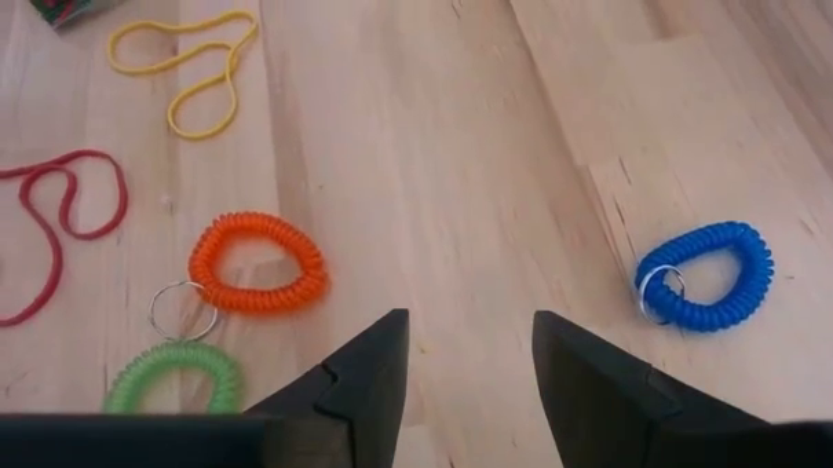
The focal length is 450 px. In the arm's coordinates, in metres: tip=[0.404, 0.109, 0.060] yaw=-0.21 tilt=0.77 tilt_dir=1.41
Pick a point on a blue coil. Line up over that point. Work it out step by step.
Blue coil: pixel (733, 236)
Going straight down, the gripper lands at: (472, 369)
Offset right in the picture ≈ 0.111 m
Offset up in the picture ≈ 0.052 m
Picture right, in the arm's axes = (cos(yaw), sin(yaw)) = (cos(-0.21), sin(-0.21)) = (0.978, -0.208)
Picture up, in the arm's axes = (-sin(yaw), cos(yaw)) = (0.208, 0.978)
Move = offset right * picture right + offset up * picture up = 0.111 * (0.978, -0.208) + 0.052 * (0.208, 0.978) = (0.119, 0.028) m
New position = tip + move = (0.404, 0.109) + (0.119, 0.028) = (0.523, 0.137) m
Length of the move = sqrt(0.119^2 + 0.028^2) = 0.122 m
Lined up to begin with (within 0.02 m)? 0.122 >= 0.02, so no
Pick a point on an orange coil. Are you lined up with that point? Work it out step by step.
Orange coil: pixel (249, 225)
Going straight down, the gripper lands at: (472, 369)
Offset right in the picture ≈ -0.094 m
Offset up in the picture ≈ 0.060 m
Picture right, in the arm's axes = (cos(yaw), sin(yaw)) = (cos(-0.21), sin(-0.21)) = (0.978, -0.208)
Picture up, in the arm's axes = (-sin(yaw), cos(yaw)) = (0.208, 0.978)
Move = offset right * picture right + offset up * picture up = -0.094 * (0.978, -0.208) + 0.060 * (0.208, 0.978) = (-0.079, 0.078) m
New position = tip + move = (0.404, 0.109) + (-0.079, 0.078) = (0.325, 0.187) m
Length of the move = sqrt((-0.079)^2 + 0.078^2) = 0.111 m
Lined up (within 0.02 m)? 0.111 >= 0.02, so no
